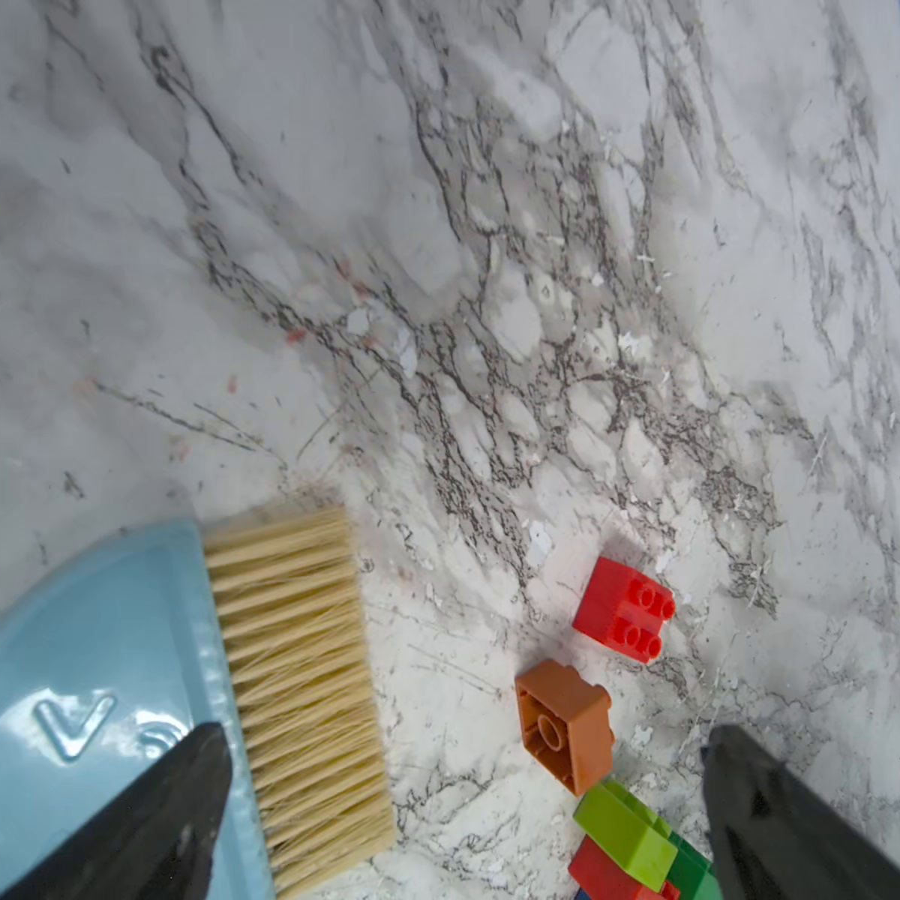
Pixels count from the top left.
Question: How far should the hand move laterally to line up with the green brick near x=614, y=817?
Answer: That's 66 mm to the right.

Question: In the approach direction, what's the distance between the fingertips and the green brick near x=614, y=817?
Answer: Roughly 68 mm.

